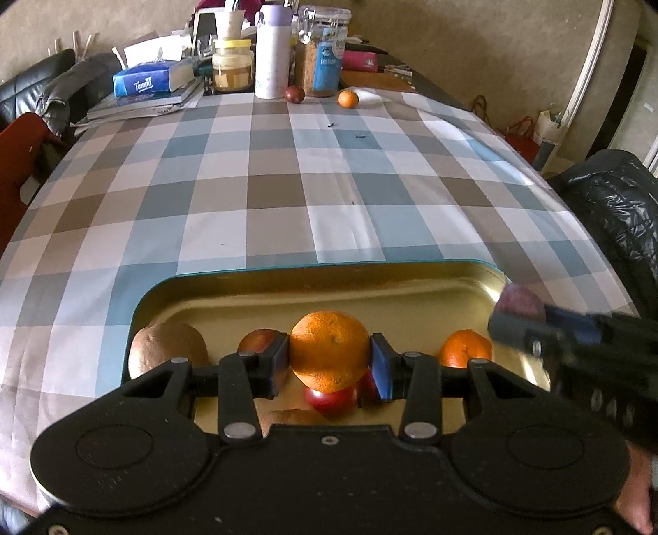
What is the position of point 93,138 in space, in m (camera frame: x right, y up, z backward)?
(-0.439, 0.238, -0.401)

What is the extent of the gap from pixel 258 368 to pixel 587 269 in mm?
456

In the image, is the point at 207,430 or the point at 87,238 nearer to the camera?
the point at 207,430

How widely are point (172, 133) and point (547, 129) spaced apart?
98.57 inches

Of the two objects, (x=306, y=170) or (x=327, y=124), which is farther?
(x=327, y=124)

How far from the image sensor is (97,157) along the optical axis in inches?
14.16

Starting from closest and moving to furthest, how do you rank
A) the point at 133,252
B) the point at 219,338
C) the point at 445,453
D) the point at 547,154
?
the point at 445,453, the point at 219,338, the point at 133,252, the point at 547,154

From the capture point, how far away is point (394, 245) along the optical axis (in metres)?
0.30

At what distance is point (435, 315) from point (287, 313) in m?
0.12

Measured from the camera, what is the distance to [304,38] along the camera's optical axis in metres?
0.44

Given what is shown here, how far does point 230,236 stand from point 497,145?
554mm

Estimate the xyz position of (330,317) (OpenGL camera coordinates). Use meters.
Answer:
(-0.001, -0.023, -0.141)

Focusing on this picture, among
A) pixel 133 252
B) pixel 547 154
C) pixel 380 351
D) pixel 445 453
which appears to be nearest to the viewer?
pixel 445 453

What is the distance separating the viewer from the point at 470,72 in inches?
60.71

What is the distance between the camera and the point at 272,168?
1.192 ft

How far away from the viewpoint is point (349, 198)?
34.0 centimetres

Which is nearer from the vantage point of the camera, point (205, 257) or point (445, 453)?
point (445, 453)

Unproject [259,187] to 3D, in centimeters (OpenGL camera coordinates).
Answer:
(-8.3, 9.3, -33.7)

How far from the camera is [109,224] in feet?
0.90

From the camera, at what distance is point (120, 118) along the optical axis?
0.44 meters

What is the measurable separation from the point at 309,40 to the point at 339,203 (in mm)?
354

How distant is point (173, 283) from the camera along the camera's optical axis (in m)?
0.21

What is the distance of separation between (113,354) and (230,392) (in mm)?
189
